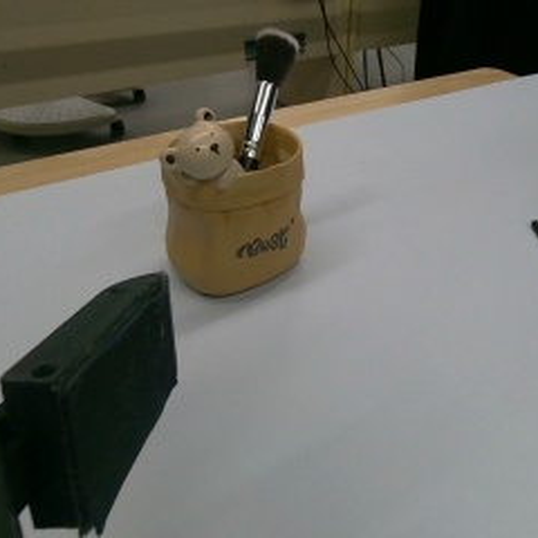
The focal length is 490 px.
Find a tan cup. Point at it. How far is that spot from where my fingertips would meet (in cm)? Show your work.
Where the fingertips would meet: pixel (362, 300), depth ≈ 11.4 cm
Tan cup: pixel (236, 229), depth ≈ 26.0 cm
Ahead = object depth - fingertip depth = 26.0 - 11.4 = 14.6 cm
Right of the fingertips ≈ -5.5 cm
Down from the fingertips ≈ -2.8 cm
Total distance = sqrt(ahead^2 + right^2 + down^2) = sqrt(14.6^2 + (-5.5)^2 + (-2.8)^2) = 15.9 cm
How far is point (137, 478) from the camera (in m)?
0.201
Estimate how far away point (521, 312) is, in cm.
28.6
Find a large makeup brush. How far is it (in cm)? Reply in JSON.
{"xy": [276, 43], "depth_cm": 28.1}
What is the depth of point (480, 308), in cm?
28.7
